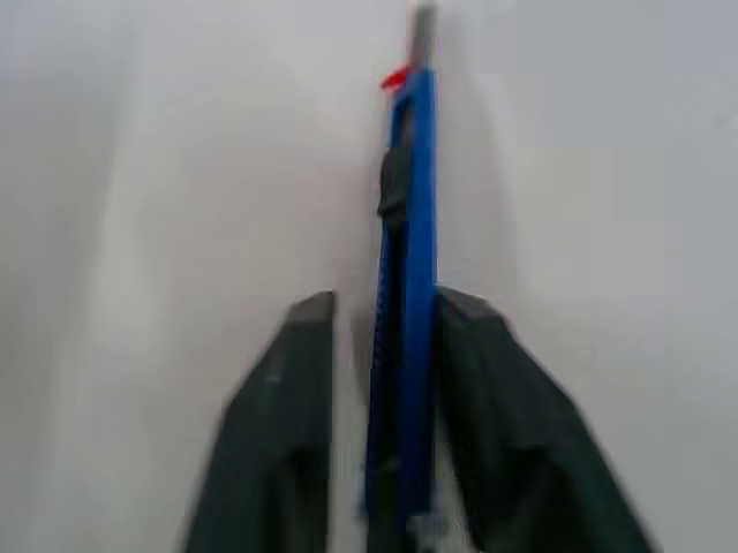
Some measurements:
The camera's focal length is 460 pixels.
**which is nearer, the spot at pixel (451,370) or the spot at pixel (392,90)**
The spot at pixel (451,370)

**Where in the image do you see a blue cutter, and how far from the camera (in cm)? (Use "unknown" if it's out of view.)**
(405,288), 8.9 centimeters

